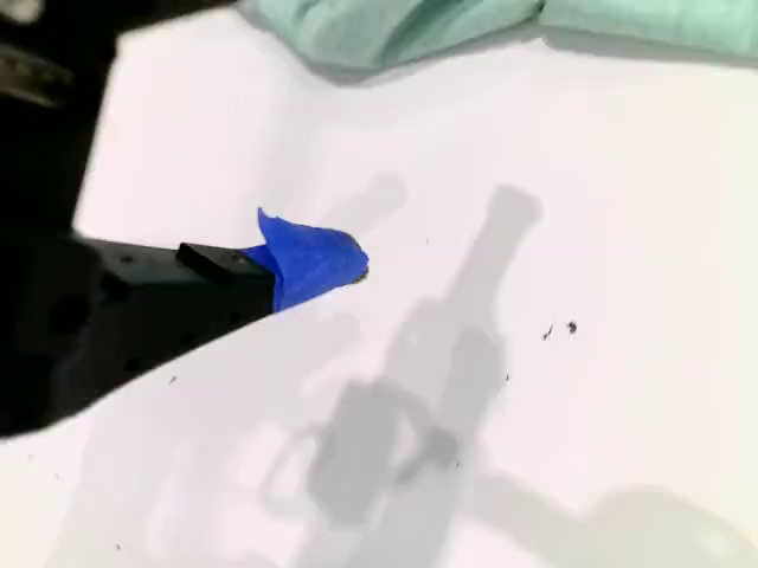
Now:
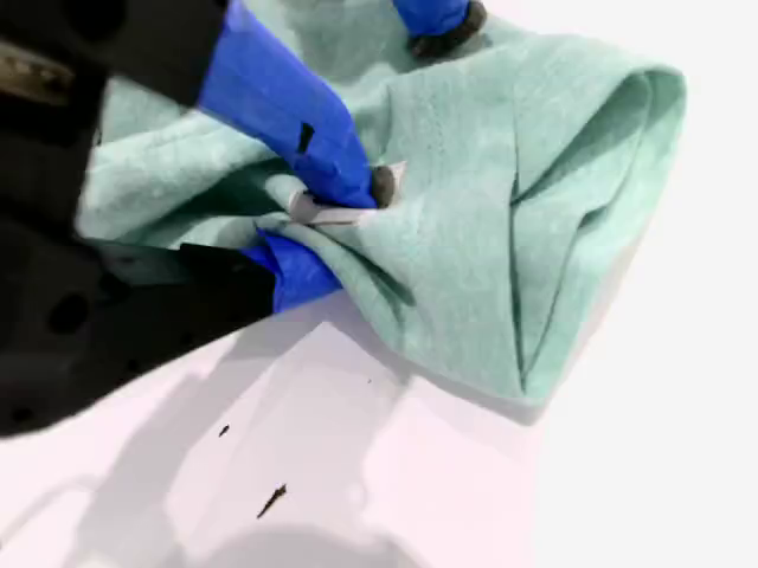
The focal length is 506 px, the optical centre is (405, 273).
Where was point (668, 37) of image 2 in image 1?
out of view
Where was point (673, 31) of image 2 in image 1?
out of view
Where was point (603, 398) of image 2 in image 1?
out of view
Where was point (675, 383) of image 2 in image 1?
out of view
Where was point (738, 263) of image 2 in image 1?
out of view
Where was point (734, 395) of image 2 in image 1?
out of view
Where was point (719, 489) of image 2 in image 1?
out of view
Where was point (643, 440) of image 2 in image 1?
out of view
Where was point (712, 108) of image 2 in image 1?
out of view
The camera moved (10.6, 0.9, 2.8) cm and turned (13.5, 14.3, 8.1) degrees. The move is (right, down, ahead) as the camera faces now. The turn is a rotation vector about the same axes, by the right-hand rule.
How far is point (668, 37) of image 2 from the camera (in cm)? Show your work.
In image 1: out of view, so can't triangulate
Depth: about 15.0 cm
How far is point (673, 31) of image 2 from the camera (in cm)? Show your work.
In image 1: out of view, so can't triangulate
Depth: about 15.0 cm
